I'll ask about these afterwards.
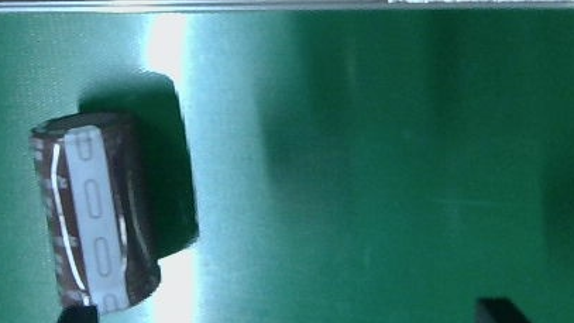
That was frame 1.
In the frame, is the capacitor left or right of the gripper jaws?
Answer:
Left.
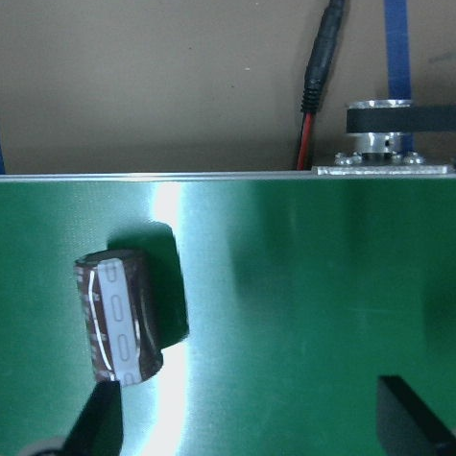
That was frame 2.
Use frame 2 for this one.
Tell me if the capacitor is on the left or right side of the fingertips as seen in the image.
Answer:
Left.
